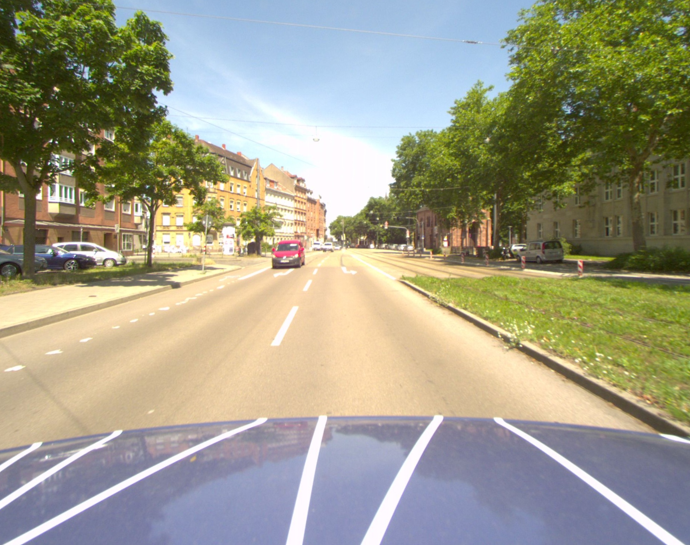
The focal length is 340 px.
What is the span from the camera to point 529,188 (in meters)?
28.8

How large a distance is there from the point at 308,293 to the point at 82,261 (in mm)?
13067

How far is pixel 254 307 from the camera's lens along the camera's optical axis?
9.01 meters

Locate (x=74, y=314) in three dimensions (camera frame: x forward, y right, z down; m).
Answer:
(7.69, -6.34, 0.97)

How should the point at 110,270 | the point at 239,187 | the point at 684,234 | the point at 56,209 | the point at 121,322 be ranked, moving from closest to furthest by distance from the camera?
the point at 121,322 → the point at 110,270 → the point at 684,234 → the point at 56,209 → the point at 239,187

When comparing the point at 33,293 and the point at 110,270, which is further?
the point at 110,270

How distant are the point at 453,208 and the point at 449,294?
1731 inches

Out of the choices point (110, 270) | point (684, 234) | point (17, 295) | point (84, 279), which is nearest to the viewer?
point (17, 295)

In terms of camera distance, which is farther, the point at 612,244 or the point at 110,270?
the point at 612,244

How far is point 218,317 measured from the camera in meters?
7.83

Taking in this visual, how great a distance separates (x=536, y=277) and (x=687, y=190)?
23.8m

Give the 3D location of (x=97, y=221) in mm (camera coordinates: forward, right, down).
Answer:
(34681, -26716, -5492)

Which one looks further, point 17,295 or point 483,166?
point 483,166

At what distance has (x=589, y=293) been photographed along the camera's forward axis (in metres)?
9.13

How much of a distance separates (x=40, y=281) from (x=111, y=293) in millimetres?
4890

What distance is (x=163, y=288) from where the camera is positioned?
12119 mm

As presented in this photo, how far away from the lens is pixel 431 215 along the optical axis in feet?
263

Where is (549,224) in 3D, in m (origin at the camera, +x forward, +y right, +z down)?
(42.94, 24.62, -5.99)

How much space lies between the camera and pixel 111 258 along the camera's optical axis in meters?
19.2

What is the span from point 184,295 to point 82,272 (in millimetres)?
8797

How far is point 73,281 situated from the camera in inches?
496

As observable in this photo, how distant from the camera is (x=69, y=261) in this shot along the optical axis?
16282mm

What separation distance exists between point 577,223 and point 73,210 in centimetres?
5183
